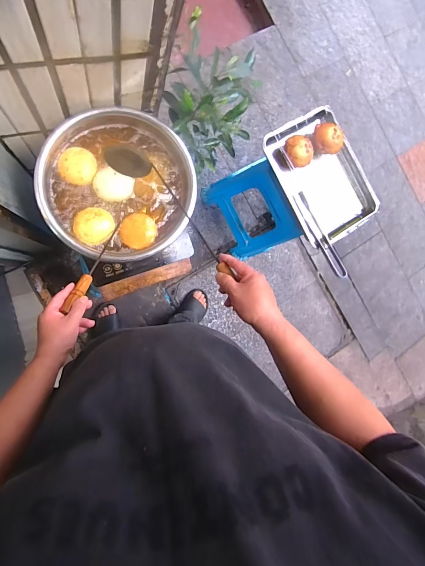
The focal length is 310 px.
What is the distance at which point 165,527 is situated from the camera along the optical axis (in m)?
0.220

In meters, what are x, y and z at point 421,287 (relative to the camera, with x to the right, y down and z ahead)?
(1.080, 0.006, 1.757)

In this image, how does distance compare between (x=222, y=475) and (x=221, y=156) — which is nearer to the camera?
(x=222, y=475)

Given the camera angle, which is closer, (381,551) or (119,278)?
(381,551)

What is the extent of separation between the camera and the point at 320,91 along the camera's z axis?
1551mm

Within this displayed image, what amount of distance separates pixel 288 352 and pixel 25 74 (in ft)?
2.128

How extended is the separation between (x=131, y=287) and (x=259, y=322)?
492 mm

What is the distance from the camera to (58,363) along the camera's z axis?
0.493m

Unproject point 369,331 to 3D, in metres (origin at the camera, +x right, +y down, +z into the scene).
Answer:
(0.774, 0.226, 1.683)

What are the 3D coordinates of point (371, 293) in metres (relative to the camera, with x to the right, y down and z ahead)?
(0.795, 0.038, 1.692)

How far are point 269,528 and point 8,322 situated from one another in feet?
4.022

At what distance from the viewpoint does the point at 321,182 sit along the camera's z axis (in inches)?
39.56

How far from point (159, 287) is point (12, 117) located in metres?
0.839

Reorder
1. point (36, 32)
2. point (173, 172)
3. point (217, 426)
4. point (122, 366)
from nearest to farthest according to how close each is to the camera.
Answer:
point (217, 426)
point (122, 366)
point (36, 32)
point (173, 172)

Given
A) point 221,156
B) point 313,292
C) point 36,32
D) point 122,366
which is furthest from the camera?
point 313,292

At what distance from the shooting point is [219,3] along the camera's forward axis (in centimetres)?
143.3

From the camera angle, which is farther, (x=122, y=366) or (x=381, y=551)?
(x=122, y=366)

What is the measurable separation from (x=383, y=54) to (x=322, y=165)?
122.9cm

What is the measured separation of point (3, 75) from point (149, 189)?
349mm

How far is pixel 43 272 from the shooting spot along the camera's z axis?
119.1cm

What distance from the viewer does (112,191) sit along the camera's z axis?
69.3cm

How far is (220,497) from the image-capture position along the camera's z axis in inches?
8.80

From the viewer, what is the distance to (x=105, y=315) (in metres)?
1.241
